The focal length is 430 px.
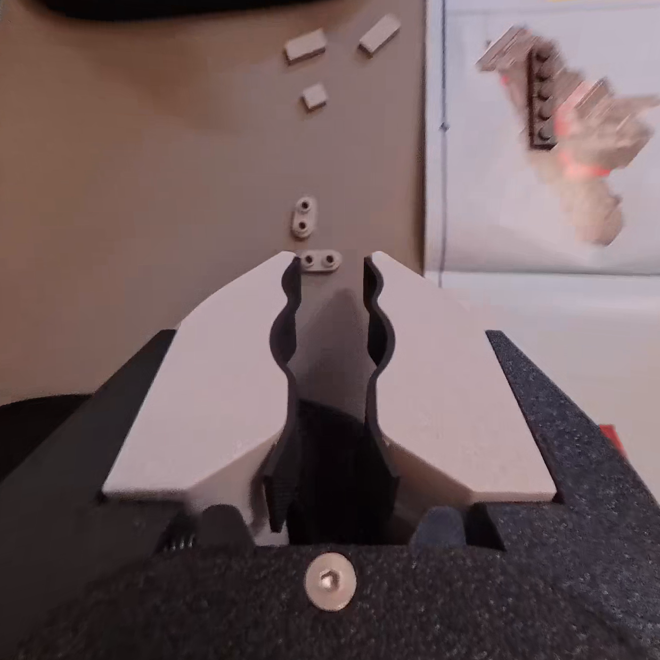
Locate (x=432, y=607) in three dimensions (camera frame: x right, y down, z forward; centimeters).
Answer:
(1.2, 3.1, 5.2)

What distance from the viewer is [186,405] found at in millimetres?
79

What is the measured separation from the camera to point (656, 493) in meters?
0.146

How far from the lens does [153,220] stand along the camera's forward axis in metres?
0.173

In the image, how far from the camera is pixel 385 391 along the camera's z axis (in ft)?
0.268

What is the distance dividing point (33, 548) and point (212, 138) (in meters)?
0.154

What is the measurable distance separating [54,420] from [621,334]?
0.202 metres

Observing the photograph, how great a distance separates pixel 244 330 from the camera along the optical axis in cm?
9.6

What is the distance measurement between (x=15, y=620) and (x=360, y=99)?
17.4 centimetres

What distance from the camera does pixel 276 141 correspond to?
6.58 inches

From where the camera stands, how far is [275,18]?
0.168 m

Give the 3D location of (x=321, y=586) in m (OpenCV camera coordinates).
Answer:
(-0.001, 0.031, 0.056)

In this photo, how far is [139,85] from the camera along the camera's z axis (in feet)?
0.576

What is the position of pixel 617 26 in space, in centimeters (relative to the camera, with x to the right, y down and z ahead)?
(11.0, -11.6, 15.0)

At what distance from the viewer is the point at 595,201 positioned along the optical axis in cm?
15.0
